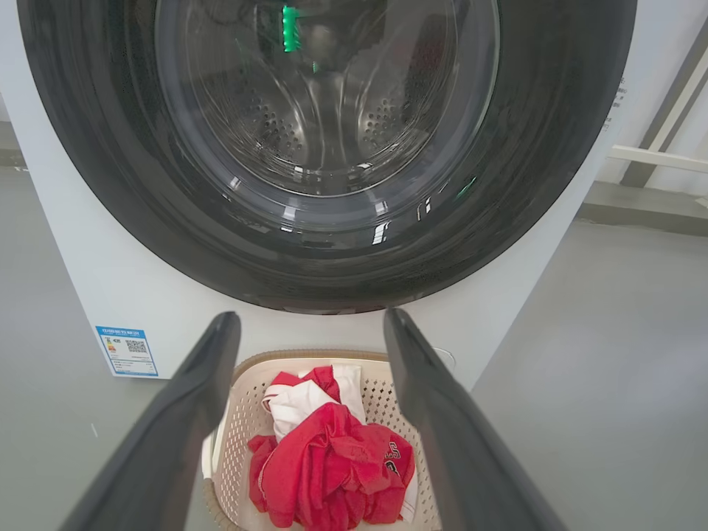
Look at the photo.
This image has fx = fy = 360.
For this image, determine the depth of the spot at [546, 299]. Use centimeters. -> 98 centimeters
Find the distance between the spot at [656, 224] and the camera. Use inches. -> 57 inches
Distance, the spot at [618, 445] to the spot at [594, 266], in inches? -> 27 inches
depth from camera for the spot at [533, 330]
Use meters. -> 0.87 meters
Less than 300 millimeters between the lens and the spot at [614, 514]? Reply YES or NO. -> NO
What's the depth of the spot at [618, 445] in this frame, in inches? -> 26 inches
